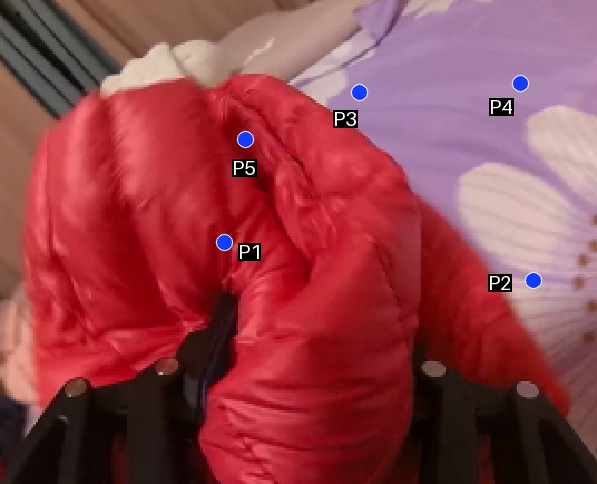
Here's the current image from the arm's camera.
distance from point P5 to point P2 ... 14 cm.
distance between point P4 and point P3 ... 18 cm.
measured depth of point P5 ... 12 cm.
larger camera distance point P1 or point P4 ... Point P4.
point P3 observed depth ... 31 cm.
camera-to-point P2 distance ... 12 cm.
